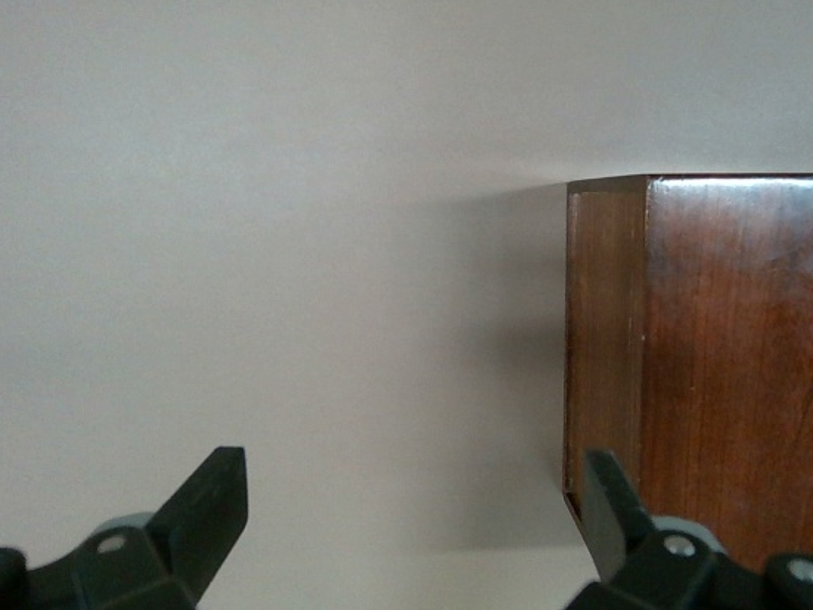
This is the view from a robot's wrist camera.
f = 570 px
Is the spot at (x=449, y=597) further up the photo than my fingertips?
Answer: No
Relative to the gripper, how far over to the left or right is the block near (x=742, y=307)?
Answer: 8.5 inches right
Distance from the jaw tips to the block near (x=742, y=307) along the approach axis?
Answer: Around 9.4 inches
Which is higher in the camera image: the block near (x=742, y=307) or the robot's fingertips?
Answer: The block near (x=742, y=307)
